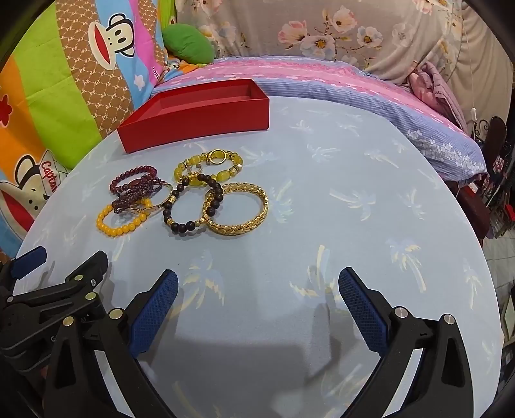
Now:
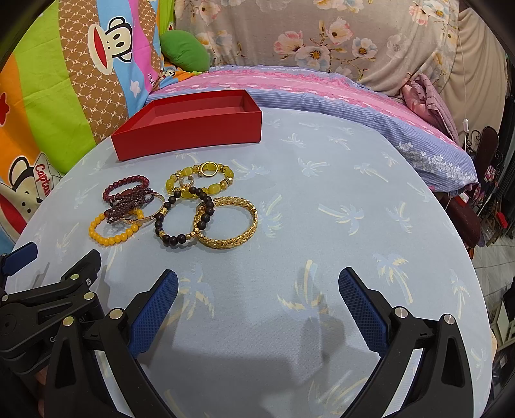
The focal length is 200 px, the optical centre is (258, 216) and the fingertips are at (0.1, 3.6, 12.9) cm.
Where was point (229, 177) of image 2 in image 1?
[238, 164]
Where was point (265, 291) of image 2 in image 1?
[276, 277]
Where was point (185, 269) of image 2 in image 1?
[194, 257]
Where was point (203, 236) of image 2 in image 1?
[213, 222]
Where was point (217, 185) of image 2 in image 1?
[226, 172]
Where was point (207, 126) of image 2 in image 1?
[214, 114]
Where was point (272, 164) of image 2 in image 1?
[281, 150]
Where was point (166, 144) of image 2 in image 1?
[173, 134]
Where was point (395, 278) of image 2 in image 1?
[408, 265]
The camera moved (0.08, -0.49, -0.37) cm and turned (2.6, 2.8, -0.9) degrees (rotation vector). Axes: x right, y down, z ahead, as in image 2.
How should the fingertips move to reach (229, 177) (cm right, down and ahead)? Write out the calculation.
Same point in image 1: (238, 164)
Lens distortion: small
With the camera's turn undone = (238, 164) rotated by (-2.6, -2.8, 0.9) degrees = (229, 173)
Parallax in y = 173 - 177 = -4 px, too small to triangulate
Estimated depth ≈ 22.1 cm
Right of the camera = (x - centre x) * depth / focal length = (229 - 258) * 22.1 / 200 = -3.2 cm
Down from the camera = (y - centre y) * depth / focal length = (177 - 216) * 22.1 / 200 = -4.3 cm
From the fingertips = (right, down, depth) - fingertips = (-3.2, -4.3, 22.1) - (0.1, 3.6, 12.9) = (-3.3, -7.9, 9.2) cm
Between the fingers? no
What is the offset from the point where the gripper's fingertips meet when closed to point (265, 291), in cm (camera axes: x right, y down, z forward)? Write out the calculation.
Same point in image 1: (276, 277)
Lens distortion: small
With the camera's turn undone = (276, 277) rotated by (-2.6, -2.8, 0.9) degrees = (265, 287)
Parallax in y = 287 - 291 = -4 px, too small to triangulate
Estimated depth ≈ 13.7 cm
Right of the camera ≈ 0.5 cm
Down from the camera ≈ 5.4 cm
From the fingertips = (right, down, depth) - fingertips = (0.5, 5.4, 13.7) - (0.1, 3.6, 12.9) = (0.4, 1.8, 0.8) cm
Between the fingers? no
